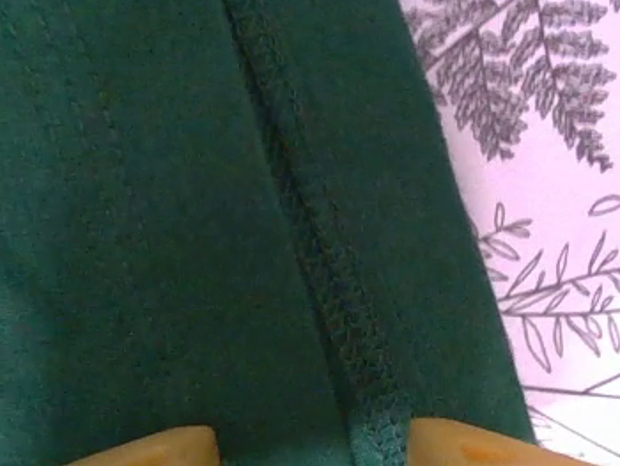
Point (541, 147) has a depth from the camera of 9.2 cm.
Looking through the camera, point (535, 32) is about 8.7 cm away.
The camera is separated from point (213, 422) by 9.0 cm.
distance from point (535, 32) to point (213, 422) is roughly 6.5 cm
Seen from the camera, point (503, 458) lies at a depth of 8.0 cm.
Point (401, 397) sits 9.4 cm from the camera.
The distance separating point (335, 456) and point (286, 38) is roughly 5.5 cm.
